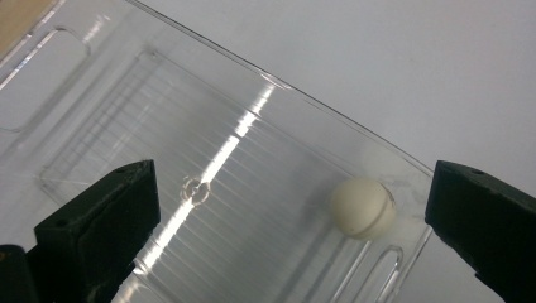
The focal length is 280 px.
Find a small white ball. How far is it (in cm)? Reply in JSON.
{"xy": [363, 208], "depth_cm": 16.0}
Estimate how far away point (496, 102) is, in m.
0.210
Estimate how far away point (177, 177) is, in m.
0.222
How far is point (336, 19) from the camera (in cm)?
24.2
